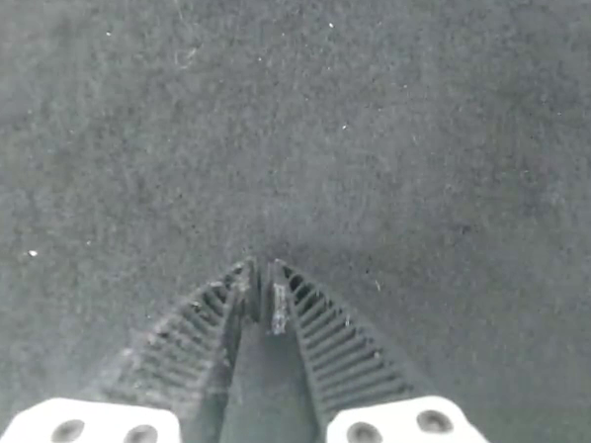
Range to the surface at (100, 131)? Use inches.
5.4 inches
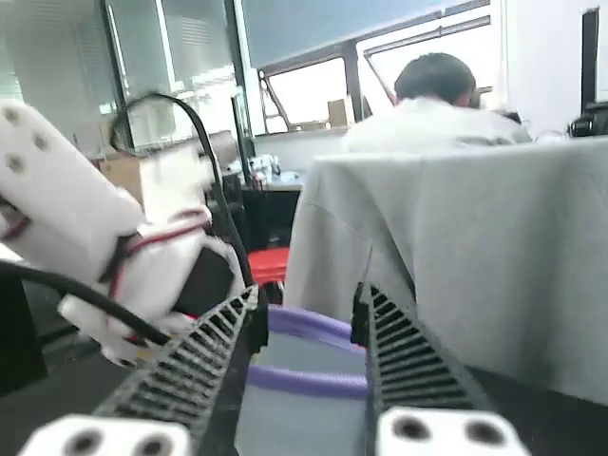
Range to the surface at (522, 230)? Use inches.
21.9 inches
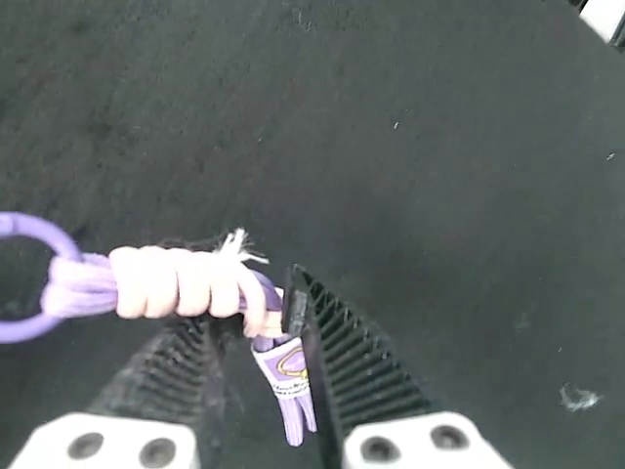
Range to the surface at (391, 102)? Use inches.
8.1 inches
